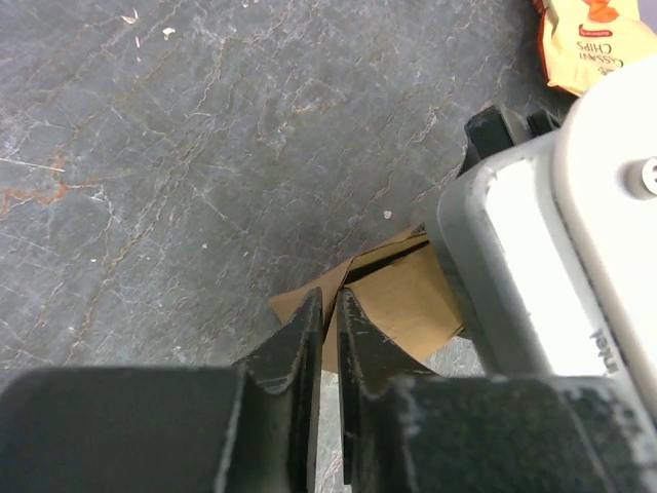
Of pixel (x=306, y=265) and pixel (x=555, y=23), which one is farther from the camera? Pixel (x=555, y=23).
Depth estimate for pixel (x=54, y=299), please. Approximately 22.1 cm.
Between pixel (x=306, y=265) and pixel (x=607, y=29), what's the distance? Approximately 42.1 cm.
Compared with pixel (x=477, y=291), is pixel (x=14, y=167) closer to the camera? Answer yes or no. No.
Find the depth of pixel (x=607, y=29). Approximately 42.4 cm.
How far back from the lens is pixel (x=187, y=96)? Approximately 27.4 cm.
